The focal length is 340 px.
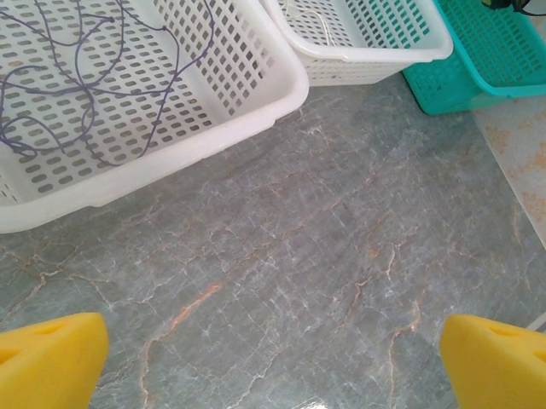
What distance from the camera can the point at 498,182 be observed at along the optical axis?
54.6 cm

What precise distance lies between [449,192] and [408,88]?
0.181 meters

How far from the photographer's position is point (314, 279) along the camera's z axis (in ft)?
1.122

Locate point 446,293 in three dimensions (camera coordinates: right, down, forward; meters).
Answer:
(0.219, 0.109, 0.411)

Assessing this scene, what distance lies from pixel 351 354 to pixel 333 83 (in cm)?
32.5

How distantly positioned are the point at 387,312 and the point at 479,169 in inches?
12.75

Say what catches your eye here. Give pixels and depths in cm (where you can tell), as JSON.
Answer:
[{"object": "dark purple cable", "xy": [86, 85]}, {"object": "grey marbled counter", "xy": [324, 256], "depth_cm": 35.6}, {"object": "white cable", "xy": [323, 25]}]

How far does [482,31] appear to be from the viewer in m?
0.607

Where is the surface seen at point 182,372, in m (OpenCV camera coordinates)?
(-0.068, 0.133, 0.264)

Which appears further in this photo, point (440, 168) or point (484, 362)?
point (440, 168)

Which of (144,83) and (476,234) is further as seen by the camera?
(476,234)

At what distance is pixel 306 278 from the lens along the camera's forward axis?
0.339 metres

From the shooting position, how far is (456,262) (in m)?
0.438

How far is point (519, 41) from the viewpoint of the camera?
0.570 metres

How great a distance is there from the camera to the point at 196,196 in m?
0.320

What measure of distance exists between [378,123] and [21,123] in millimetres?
411

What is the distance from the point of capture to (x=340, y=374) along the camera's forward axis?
318mm

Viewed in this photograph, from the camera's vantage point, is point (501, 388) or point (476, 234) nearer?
point (501, 388)
